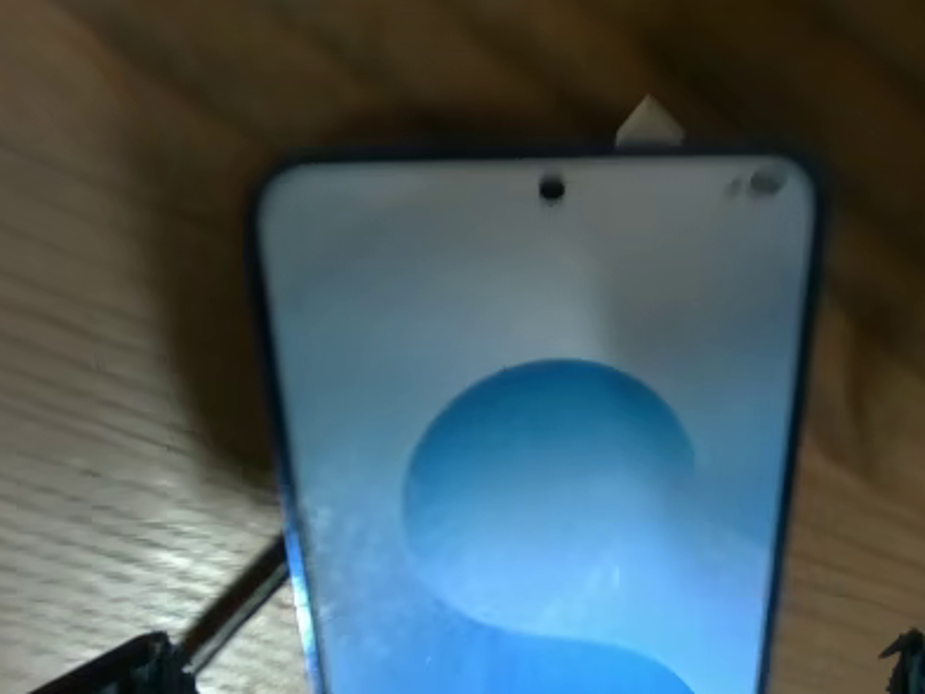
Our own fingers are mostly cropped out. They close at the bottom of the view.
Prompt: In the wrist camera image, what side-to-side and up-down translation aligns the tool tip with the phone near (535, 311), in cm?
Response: Left 0.1 centimeters, up 4.4 centimeters.

